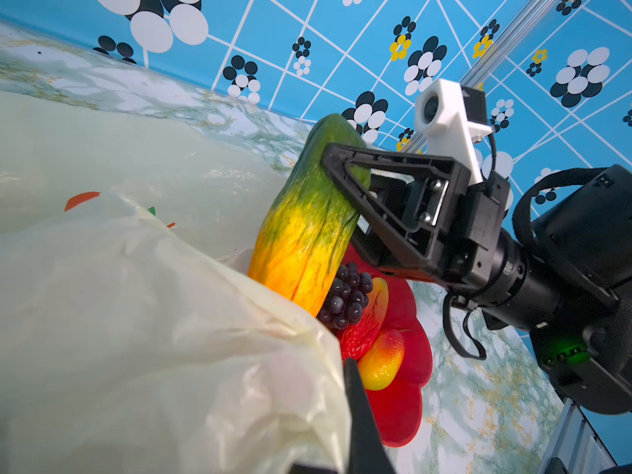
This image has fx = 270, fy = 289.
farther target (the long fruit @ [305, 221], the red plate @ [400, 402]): red plate
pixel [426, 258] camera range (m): 0.141
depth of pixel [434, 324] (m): 0.460
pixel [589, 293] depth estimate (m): 0.164
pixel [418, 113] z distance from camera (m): 0.206
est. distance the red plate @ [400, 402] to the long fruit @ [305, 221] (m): 0.255
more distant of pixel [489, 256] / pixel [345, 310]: pixel [345, 310]
